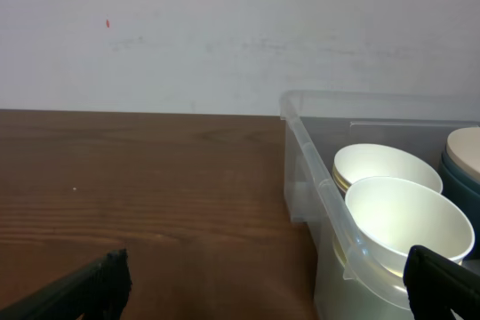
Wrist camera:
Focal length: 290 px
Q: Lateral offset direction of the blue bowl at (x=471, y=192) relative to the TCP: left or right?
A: I'd say right.
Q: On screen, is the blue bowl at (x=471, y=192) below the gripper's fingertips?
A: No.
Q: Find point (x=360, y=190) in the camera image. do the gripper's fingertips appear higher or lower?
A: The gripper's fingertips are lower in the camera image.
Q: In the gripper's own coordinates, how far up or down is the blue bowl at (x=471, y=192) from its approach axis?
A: Go 3.4 inches down.
